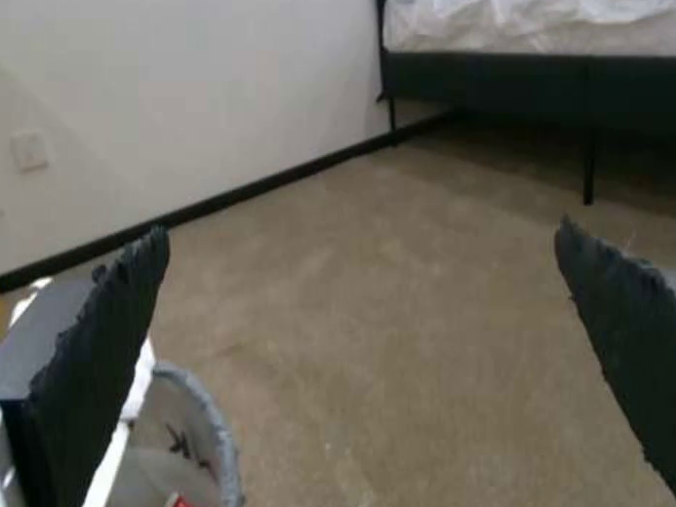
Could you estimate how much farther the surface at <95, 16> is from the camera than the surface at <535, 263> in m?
~0.32 metres
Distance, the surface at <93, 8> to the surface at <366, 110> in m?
~1.14 metres
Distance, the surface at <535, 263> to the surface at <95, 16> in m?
~1.50 metres
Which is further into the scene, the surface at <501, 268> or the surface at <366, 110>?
the surface at <366, 110>
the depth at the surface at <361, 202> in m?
~1.77 metres
